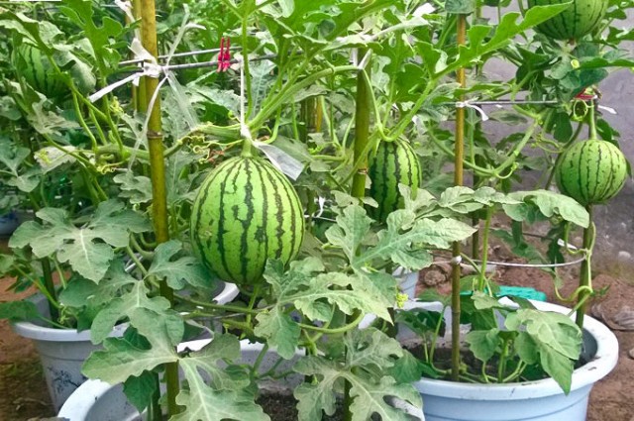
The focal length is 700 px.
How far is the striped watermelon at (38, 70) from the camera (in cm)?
172.2
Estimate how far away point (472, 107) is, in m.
1.717
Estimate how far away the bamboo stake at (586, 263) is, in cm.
211.7
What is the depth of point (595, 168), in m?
1.984
